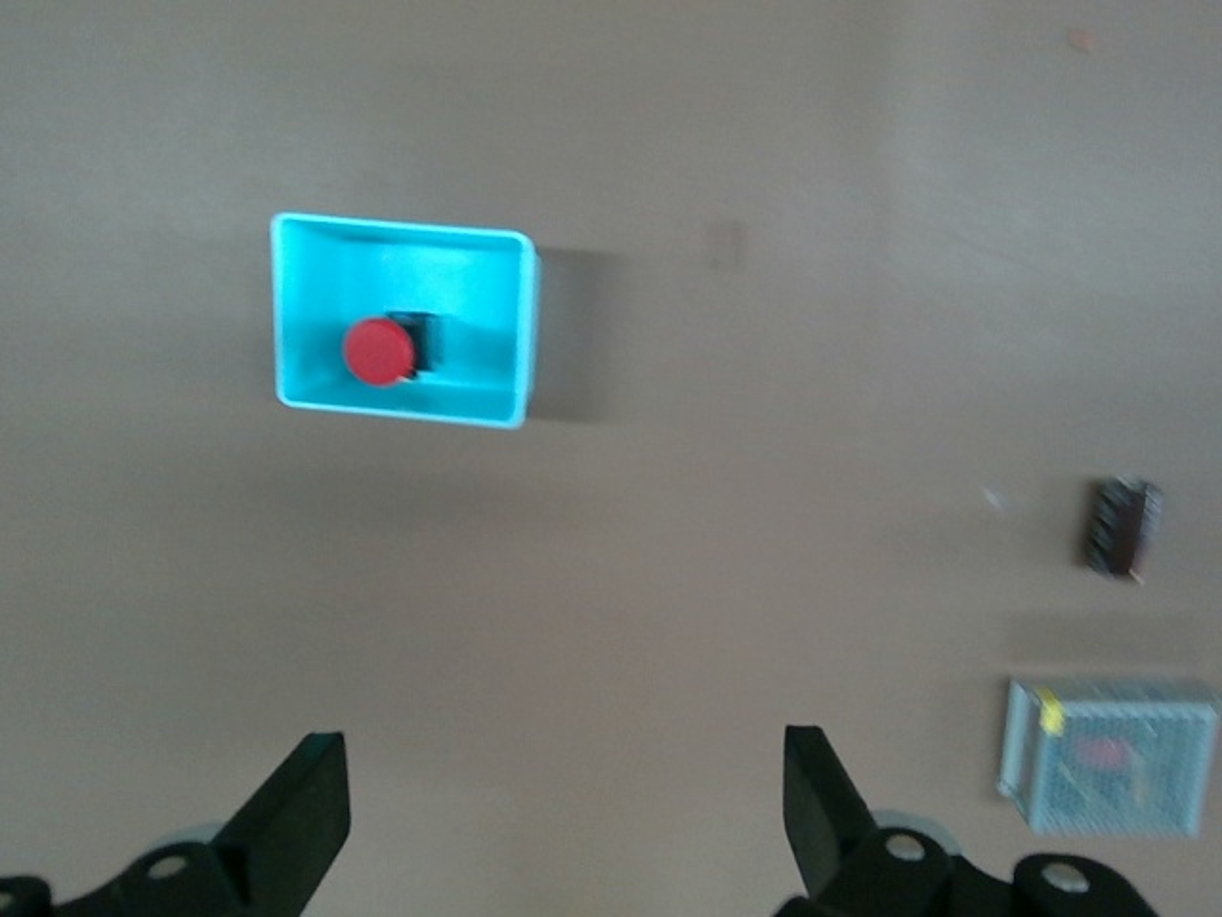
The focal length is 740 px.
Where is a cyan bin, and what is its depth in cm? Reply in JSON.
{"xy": [501, 405], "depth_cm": 46.2}
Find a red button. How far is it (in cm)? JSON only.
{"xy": [379, 352], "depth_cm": 42.0}
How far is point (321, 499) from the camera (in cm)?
52.2
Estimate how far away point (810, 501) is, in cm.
50.3
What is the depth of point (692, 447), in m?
0.498
